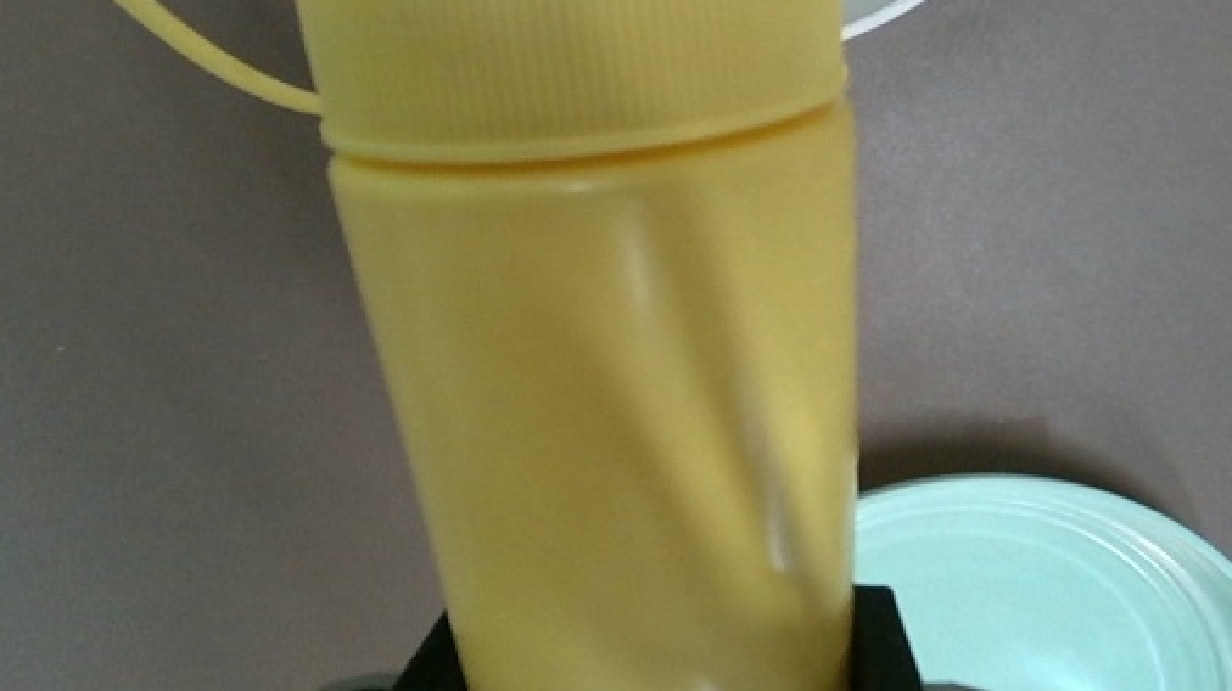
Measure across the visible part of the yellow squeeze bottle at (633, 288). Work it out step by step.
Actual size: about 4.9 cm
Edges: (367, 313), (854, 268)
Size in the image = sqrt((854 - 367)^2 + (313 - 268)^2) = 489 px
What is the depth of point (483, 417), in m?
0.087
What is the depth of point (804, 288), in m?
0.091
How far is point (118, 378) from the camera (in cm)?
25.4
